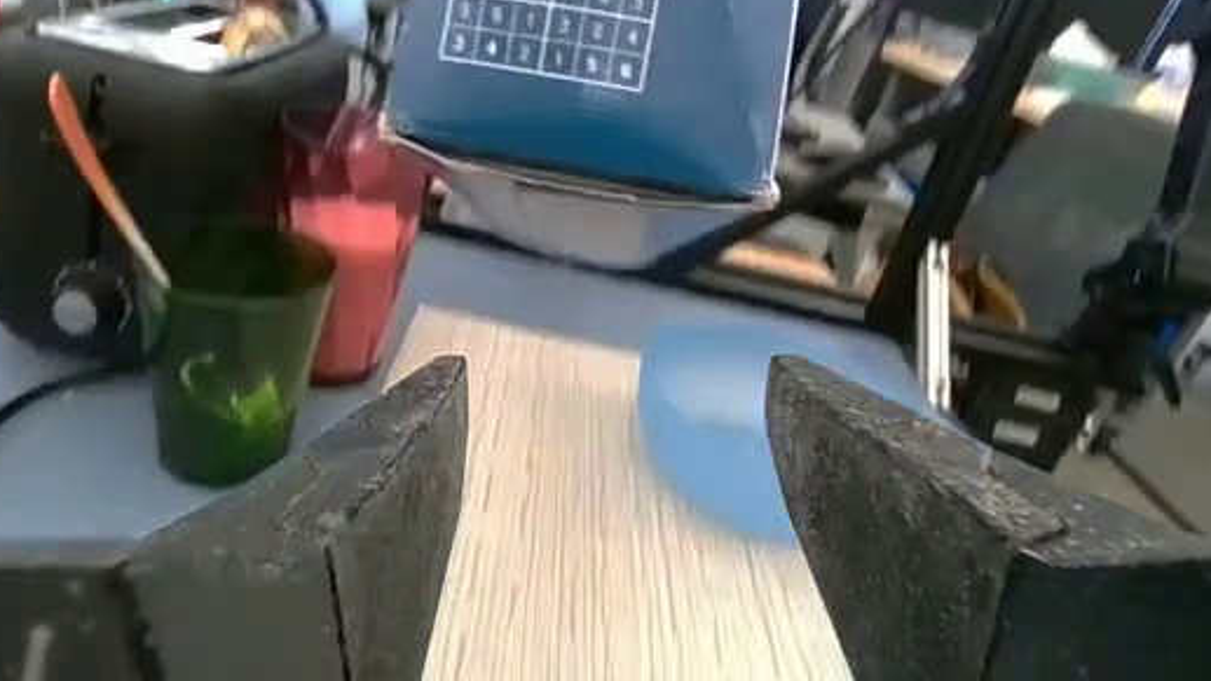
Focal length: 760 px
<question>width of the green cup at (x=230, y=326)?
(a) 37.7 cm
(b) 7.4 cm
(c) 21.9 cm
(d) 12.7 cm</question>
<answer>b</answer>
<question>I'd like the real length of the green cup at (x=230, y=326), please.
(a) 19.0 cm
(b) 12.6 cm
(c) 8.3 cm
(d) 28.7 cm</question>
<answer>b</answer>
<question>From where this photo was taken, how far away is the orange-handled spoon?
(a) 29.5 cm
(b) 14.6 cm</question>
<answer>a</answer>
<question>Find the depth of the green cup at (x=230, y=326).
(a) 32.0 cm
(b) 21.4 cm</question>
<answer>a</answer>
